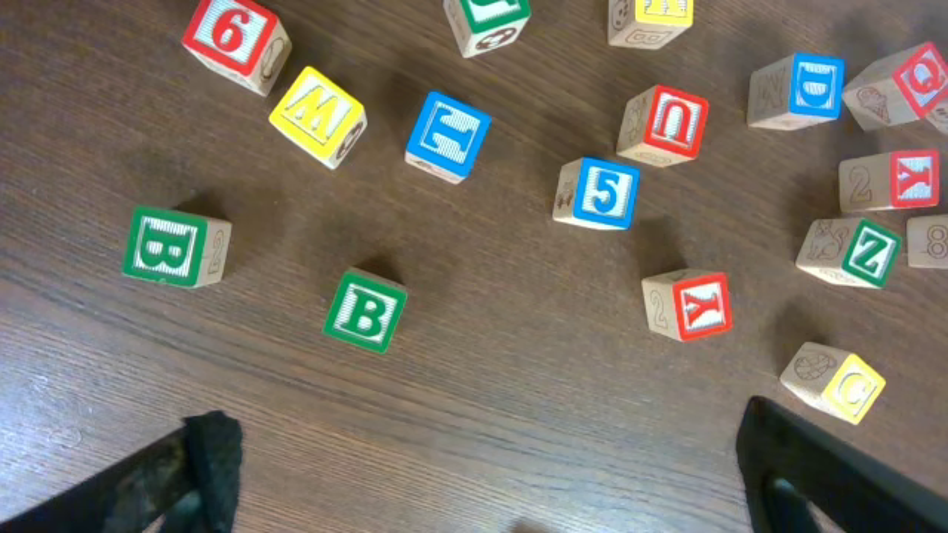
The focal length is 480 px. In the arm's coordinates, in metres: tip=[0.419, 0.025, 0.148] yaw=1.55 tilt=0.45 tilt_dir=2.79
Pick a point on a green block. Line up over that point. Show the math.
Green block: at (371, 301)
Going straight down, the gripper lands at: (425, 322)
Error right in the picture ≈ -0.026 m
Error up in the picture ≈ 0.014 m
Picture right, in the arm's axes = (cos(yaw), sin(yaw)) = (cos(1.55), sin(1.55)) = (0.021, 1.000)
Picture up, in the arm's axes = (-sin(yaw), cos(yaw)) = (-1.000, 0.021)
Move = error right × picture right + error up × picture up = -0.026 × (0.021, 1.000) + 0.014 × (-1.000, 0.021) = (-0.015, -0.026) m
New position = tip + move = (0.419, 0.025) + (-0.015, -0.026) = (0.404, -0.001) m
Length of the move = √((-0.015)² + (-0.026)²) = 0.030 m
Lined up to begin with (within 0.02 m)? 0.030 ≥ 0.02, so no
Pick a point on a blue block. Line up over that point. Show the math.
Blue block: at (452, 126)
Going straight down, the gripper lands at: (425, 322)
Error right in the picture ≈ 0.010 m
Error up in the picture ≈ 0.094 m
Picture right, in the arm's axes = (cos(yaw), sin(yaw)) = (cos(1.55), sin(1.55)) = (0.021, 1.000)
Picture up, in the arm's axes = (-sin(yaw), cos(yaw)) = (-1.000, 0.021)
Move = error right × picture right + error up × picture up = 0.010 × (0.021, 1.000) + 0.094 × (-1.000, 0.021) = (-0.094, 0.012) m
New position = tip + move = (0.419, 0.025) + (-0.094, 0.012) = (0.325, 0.037) m
Length of the move = √((-0.094)² + 0.012²) = 0.095 m
Lined up to begin with (within 0.02 m)? 0.095 ≥ 0.02, so no
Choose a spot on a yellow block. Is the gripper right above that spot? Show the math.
Yellow block: at (314, 117)
Going straight down, the gripper lands at: (425, 322)
Error right in the picture ≈ -0.050 m
Error up in the picture ≈ 0.095 m
Picture right, in the arm's axes = (cos(yaw), sin(yaw)) = (cos(1.55), sin(1.55)) = (0.021, 1.000)
Picture up, in the arm's axes = (-sin(yaw), cos(yaw)) = (-1.000, 0.021)
Move = error right × picture right + error up × picture up = -0.050 × (0.021, 1.000) + 0.095 × (-1.000, 0.021) = (-0.096, -0.048) m
New position = tip + move = (0.419, 0.025) + (-0.096, -0.048) = (0.323, -0.023) m
Length of the move = √((-0.096)² + (-0.048)²) = 0.107 m
Lined up (within 0.02 m)? 0.107 ≥ 0.02, so no
